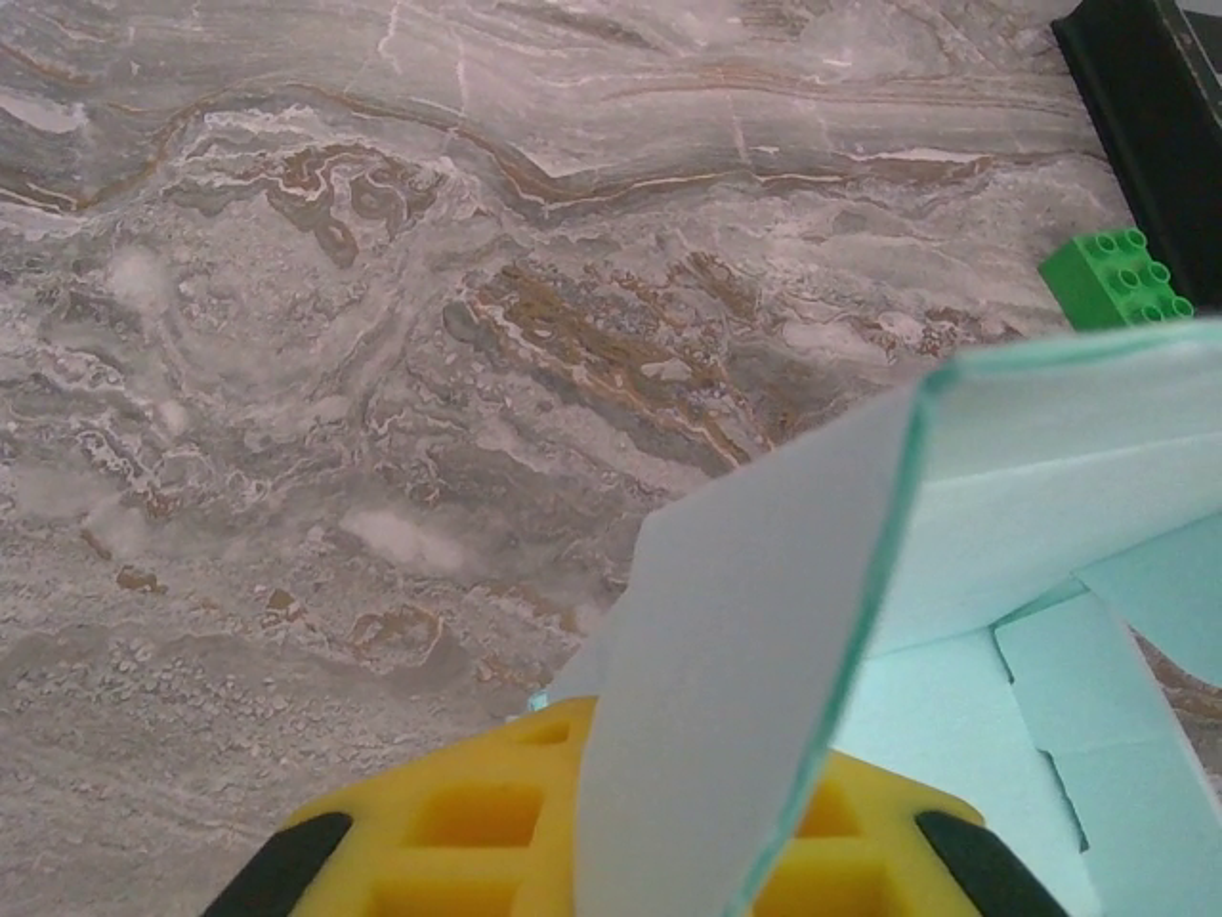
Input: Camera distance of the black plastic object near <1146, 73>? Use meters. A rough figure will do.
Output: approximately 0.32 m
